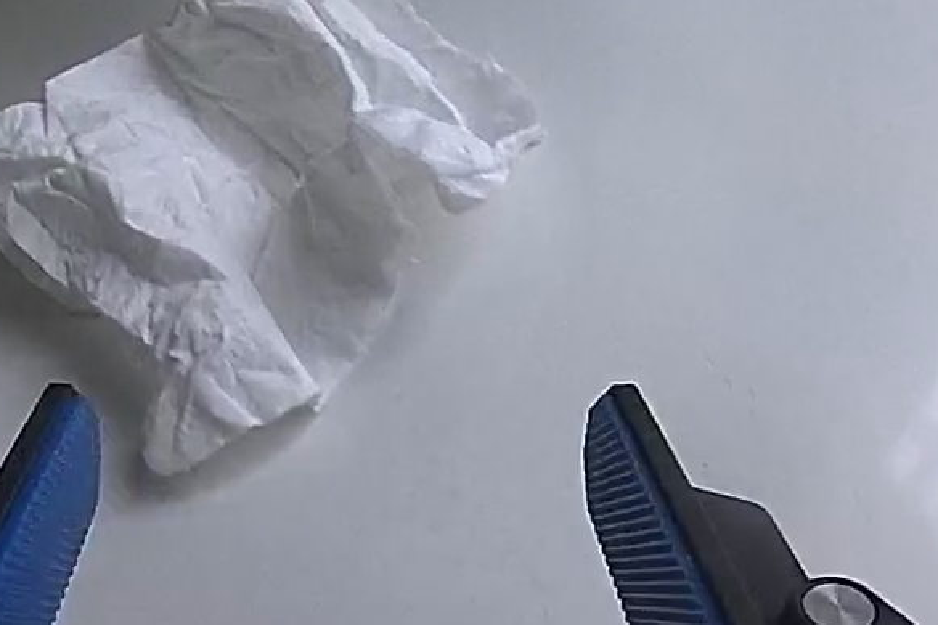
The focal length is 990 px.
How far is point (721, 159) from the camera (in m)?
0.20
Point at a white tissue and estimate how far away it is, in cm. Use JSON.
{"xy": [233, 183], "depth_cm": 21.0}
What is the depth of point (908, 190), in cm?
18.8
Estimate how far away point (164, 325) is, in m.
0.19
